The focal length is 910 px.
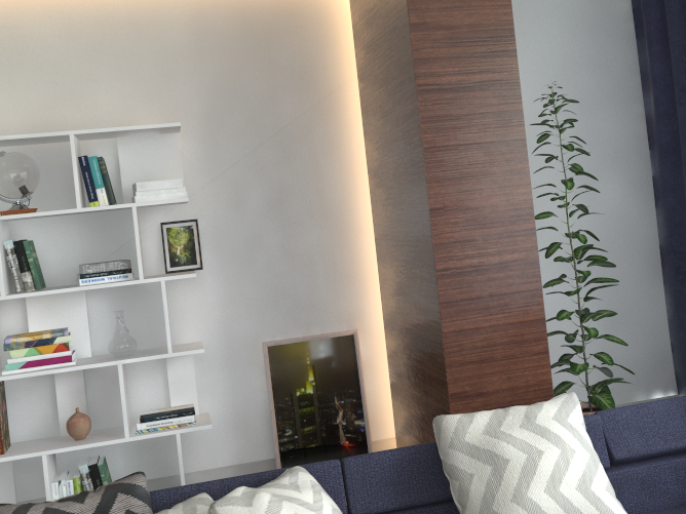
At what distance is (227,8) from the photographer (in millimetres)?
4635

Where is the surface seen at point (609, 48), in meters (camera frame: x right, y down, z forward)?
(1.48, -1.16, 4.91)

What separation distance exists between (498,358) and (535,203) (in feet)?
4.54

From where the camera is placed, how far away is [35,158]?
448cm

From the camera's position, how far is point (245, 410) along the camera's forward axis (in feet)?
15.5

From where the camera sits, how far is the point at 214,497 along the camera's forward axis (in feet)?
8.44

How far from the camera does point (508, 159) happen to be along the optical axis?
12.2 feet

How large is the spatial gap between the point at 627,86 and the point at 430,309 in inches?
80.2

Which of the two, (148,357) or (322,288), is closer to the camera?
(148,357)

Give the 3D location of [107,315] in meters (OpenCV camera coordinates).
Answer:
(-1.16, 0.28, 4.57)

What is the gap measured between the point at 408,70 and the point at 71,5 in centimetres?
184

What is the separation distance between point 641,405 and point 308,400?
2.19 metres

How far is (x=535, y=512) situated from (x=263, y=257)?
2.54 meters

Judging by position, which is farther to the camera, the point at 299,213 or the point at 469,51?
the point at 299,213

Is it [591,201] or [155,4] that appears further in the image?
[591,201]

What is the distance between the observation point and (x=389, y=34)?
12.9 ft

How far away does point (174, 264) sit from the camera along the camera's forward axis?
458 cm

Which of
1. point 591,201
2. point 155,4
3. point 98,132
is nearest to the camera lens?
point 98,132

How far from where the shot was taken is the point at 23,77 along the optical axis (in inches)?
176

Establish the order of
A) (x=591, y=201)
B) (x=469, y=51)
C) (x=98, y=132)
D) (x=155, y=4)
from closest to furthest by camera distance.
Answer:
(x=469, y=51), (x=98, y=132), (x=155, y=4), (x=591, y=201)

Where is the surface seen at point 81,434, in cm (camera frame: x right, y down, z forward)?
(-121, 82, 434)

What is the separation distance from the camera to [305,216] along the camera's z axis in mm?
4741

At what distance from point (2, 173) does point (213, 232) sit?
103 centimetres
